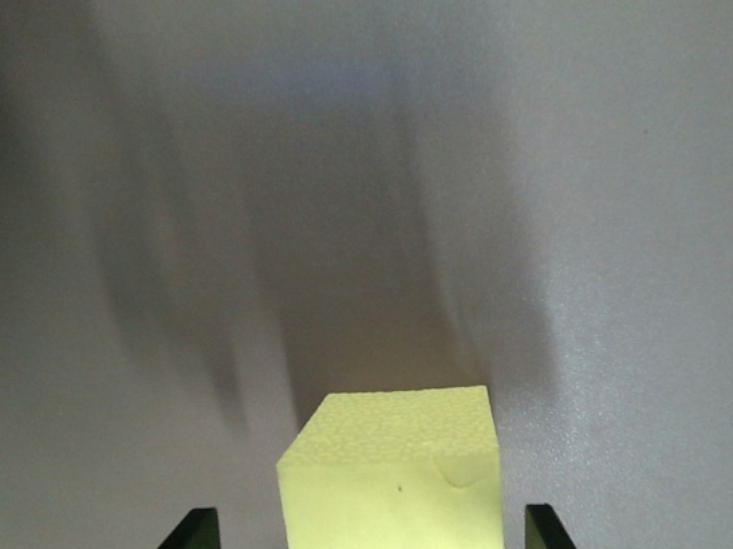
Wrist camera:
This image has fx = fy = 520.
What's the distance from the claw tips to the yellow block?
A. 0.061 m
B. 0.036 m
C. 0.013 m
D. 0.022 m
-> B
